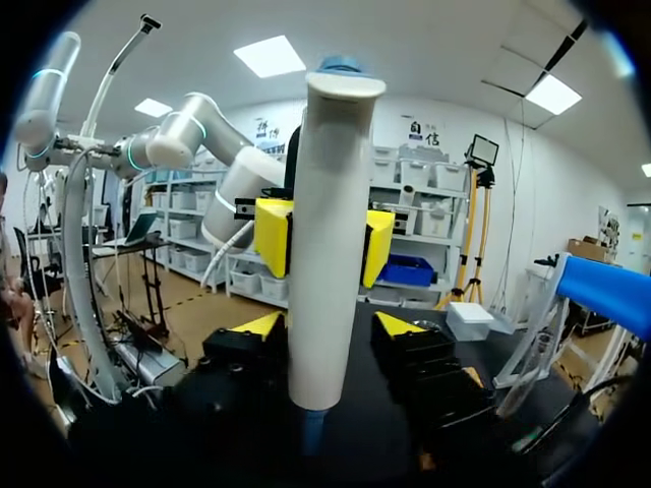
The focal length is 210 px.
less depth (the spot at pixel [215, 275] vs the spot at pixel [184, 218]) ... spot at pixel [215, 275]
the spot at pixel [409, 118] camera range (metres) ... 2.11
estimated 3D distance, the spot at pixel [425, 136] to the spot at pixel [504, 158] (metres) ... 1.06
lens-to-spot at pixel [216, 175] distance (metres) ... 2.22
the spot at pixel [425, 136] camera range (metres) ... 2.08
